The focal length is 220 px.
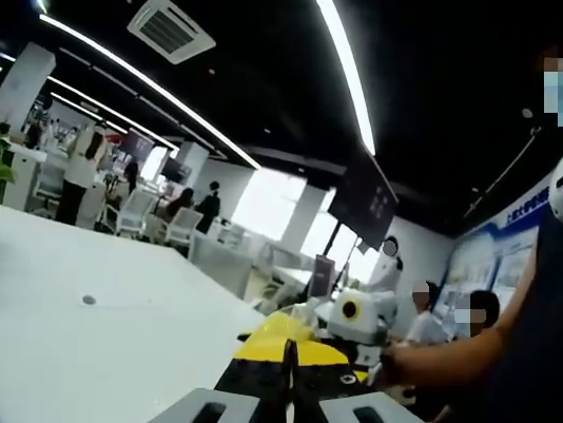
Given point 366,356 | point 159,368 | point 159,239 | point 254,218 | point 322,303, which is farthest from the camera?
point 254,218

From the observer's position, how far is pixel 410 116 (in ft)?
6.629

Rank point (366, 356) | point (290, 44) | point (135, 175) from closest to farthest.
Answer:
point (366, 356) < point (290, 44) < point (135, 175)

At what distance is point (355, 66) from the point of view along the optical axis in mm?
1367

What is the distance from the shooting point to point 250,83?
8.753 ft

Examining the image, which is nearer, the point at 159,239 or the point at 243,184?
the point at 159,239

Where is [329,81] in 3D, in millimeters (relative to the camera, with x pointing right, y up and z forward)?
(518, 1483, 2180)

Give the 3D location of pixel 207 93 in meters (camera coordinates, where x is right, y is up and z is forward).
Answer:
(-1.225, 1.958, 3.153)

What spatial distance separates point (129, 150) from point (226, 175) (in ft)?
10.567

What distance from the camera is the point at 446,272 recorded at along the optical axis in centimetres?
300.7

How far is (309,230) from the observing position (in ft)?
14.882

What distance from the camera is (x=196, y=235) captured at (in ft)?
4.081

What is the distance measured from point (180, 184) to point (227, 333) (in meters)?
3.188

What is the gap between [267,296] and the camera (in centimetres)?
212.9

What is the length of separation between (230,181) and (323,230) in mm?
2667

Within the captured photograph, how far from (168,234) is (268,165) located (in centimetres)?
318.6

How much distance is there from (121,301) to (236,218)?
478.0cm

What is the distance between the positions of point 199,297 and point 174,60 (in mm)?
2551

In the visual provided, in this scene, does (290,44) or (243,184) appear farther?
(243,184)

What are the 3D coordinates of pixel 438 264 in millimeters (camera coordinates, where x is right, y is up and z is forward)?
(2868, -905, 3270)

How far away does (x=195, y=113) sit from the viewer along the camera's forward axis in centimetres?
352.8

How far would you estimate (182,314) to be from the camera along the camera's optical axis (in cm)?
58.5

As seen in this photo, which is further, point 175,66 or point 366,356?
point 175,66
